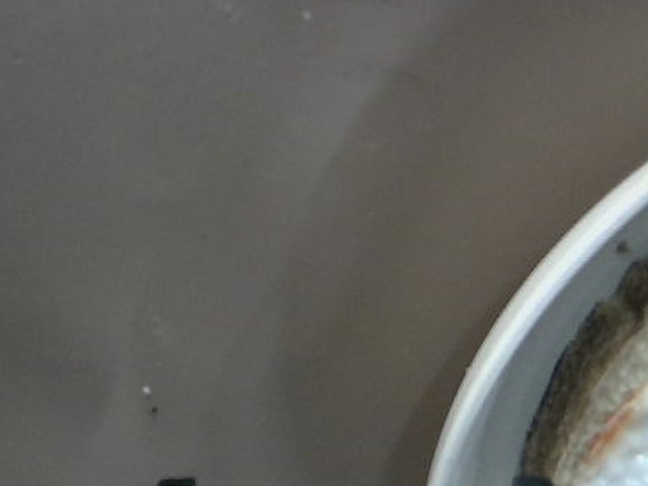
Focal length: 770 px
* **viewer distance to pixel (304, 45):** 13.6 centimetres
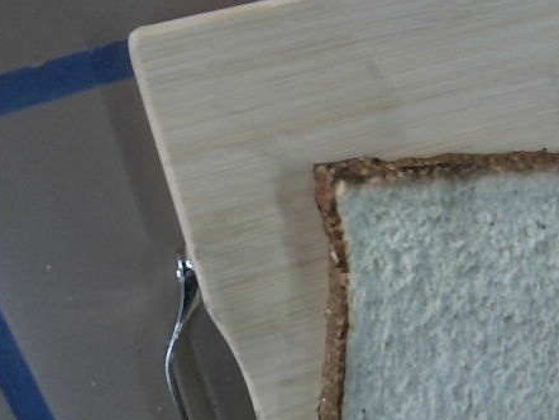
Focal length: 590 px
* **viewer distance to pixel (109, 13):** 15.9 centimetres
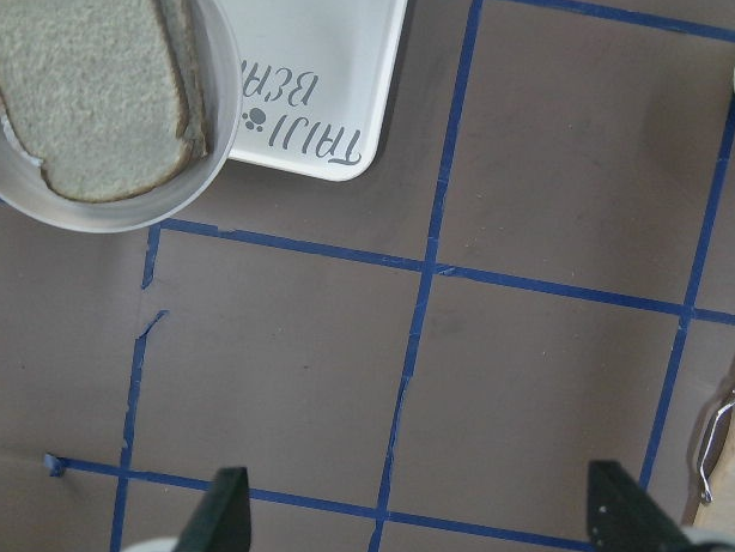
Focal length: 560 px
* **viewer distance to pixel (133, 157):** 34.3 centimetres
